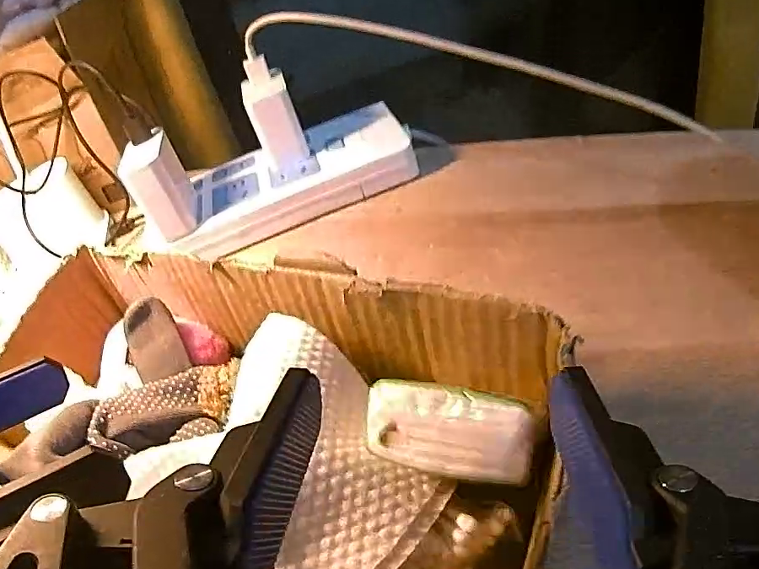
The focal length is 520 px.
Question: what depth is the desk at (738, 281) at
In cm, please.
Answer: That's 22.5 cm.

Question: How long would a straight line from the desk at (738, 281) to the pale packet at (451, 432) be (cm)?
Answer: 17.4 cm or so.

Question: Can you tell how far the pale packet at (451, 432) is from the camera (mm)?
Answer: That's 137 mm.

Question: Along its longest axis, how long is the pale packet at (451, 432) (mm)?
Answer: Best guess, 48 mm.

